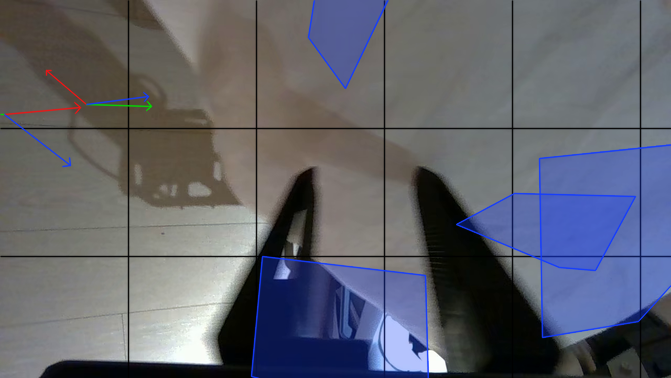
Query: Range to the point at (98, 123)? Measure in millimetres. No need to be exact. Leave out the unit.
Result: 630
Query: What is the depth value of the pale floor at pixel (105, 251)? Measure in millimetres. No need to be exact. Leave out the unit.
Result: 693
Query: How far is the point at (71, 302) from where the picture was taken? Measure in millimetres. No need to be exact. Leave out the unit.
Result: 701
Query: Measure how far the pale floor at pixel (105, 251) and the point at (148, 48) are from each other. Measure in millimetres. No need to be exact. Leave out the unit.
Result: 414
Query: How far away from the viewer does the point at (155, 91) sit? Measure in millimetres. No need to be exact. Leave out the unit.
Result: 644
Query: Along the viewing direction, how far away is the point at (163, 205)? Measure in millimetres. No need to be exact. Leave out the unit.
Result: 704
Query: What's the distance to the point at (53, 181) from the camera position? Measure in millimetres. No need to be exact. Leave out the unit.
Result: 633
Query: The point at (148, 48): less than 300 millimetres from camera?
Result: no
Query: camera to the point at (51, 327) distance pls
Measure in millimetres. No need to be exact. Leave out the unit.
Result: 703
